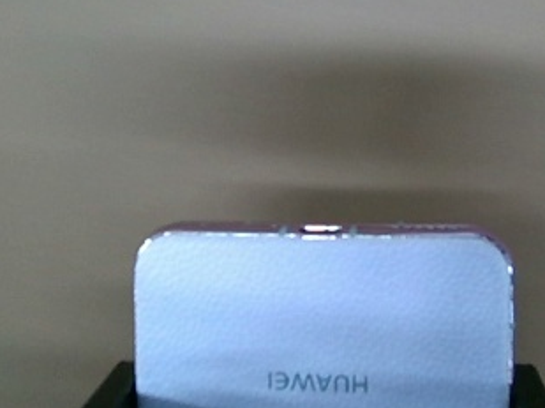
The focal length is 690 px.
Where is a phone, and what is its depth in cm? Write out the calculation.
Pixel: (325, 366)
Opposite edges: (138, 383), (508, 383)
Size in the image = 508 - 138 = 370 px
Physical size: about 7.3 cm
Depth = focal length * physical size / size in the image = 690 * 7.3 / 370 = 13.6 cm
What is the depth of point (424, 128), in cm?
21.0
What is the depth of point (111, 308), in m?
0.225
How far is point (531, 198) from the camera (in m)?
0.214
